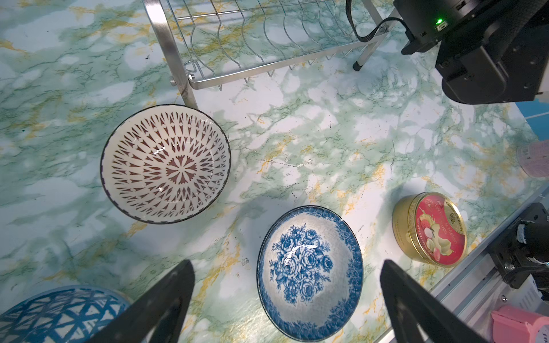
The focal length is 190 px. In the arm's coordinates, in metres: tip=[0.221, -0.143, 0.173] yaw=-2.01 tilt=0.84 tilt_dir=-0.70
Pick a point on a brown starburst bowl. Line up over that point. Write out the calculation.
Brown starburst bowl: at (164, 168)
Going straight down, the gripper lands at: (247, 247)
Offset right in the picture ≈ -0.105 m
Offset up in the picture ≈ 0.084 m
Picture right, in the arm's axes = (cos(yaw), sin(yaw)) = (cos(-2.01), sin(-2.01)) = (-0.425, -0.905)
Picture up, in the arm's axes = (-sin(yaw), cos(yaw)) = (0.905, -0.425)
Move = offset right × picture right + offset up × picture up = -0.105 × (-0.425, -0.905) + 0.084 × (0.905, -0.425) = (0.121, 0.059) m
Target = tip + move = (0.221, -0.143) + (0.121, 0.059) = (0.342, -0.084) m
Length of the move = √(0.121² + 0.059²) = 0.135 m
Lined up to begin with (within 0.02 m)? 0.135 ≥ 0.02, so no
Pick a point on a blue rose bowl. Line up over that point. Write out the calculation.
Blue rose bowl: at (309, 262)
Going straight down, the gripper lands at: (247, 247)
Offset right in the picture ≈ 0.079 m
Offset up in the picture ≈ -0.018 m
Picture right, in the arm's axes = (cos(yaw), sin(yaw)) = (cos(-2.01), sin(-2.01)) = (-0.425, -0.905)
Picture up, in the arm's axes = (-sin(yaw), cos(yaw)) = (0.905, -0.425)
Move = offset right × picture right + offset up × picture up = 0.079 × (-0.425, -0.905) + (-0.018) × (0.905, -0.425) = (-0.050, -0.064) m
Target = tip + move = (0.221, -0.143) + (-0.050, -0.064) = (0.171, -0.207) m
Length of the move = √((-0.050)² + (-0.064)²) = 0.081 m
Lined up to begin with (within 0.02 m)? 0.081 ≥ 0.02, so no
